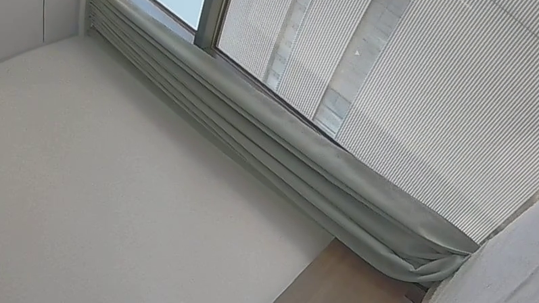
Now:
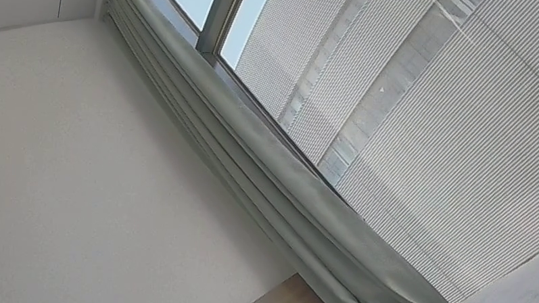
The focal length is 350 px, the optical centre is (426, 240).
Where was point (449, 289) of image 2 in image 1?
[475, 229]
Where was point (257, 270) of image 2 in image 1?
[298, 242]
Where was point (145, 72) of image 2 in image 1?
[145, 76]
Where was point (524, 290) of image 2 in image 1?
out of view
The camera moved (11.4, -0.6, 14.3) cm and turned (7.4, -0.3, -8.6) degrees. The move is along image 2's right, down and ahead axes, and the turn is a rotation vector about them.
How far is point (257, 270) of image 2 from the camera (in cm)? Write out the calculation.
In image 1: (298, 242)
Lens distortion: too large to triangulate
Depth by eye ≈ 128.2 cm
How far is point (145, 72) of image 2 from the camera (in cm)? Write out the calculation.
In image 1: (145, 76)
Lens distortion: too large to triangulate
Depth by eye ≈ 138.4 cm
